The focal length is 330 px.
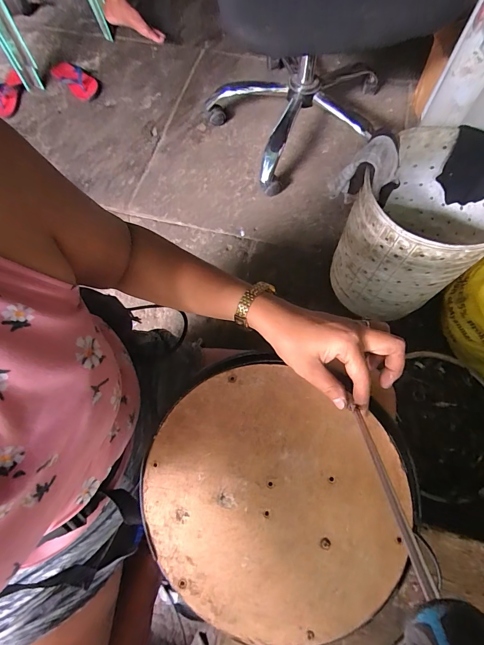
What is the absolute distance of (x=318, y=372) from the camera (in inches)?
12.57

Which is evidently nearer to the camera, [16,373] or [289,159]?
[16,373]

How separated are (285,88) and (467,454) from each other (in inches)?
41.43

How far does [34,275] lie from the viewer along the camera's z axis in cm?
21.7

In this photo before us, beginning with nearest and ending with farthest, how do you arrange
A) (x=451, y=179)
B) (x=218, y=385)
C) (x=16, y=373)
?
(x=16, y=373)
(x=218, y=385)
(x=451, y=179)

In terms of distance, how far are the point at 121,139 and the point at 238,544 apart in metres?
1.174

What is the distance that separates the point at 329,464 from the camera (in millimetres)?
333

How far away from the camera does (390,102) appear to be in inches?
44.91

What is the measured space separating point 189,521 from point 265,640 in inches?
5.07

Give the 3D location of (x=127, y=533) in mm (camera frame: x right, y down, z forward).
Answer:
(-175, 322, 515)

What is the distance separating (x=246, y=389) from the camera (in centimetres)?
35.7

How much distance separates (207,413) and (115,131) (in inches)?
43.22

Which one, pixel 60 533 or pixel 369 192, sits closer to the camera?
pixel 60 533

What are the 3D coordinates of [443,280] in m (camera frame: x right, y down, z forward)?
(0.377, -0.080, 0.607)

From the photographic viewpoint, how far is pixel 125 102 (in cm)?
112.8

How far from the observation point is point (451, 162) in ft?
2.027

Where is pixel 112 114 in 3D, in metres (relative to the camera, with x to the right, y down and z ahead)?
(-0.443, -0.714, 1.119)

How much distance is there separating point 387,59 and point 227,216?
30.64 inches

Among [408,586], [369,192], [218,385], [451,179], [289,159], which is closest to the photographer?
[218,385]

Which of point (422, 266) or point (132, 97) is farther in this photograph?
point (132, 97)

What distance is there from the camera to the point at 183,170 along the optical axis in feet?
3.417

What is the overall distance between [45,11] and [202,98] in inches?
31.06

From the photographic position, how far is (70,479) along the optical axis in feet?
0.863
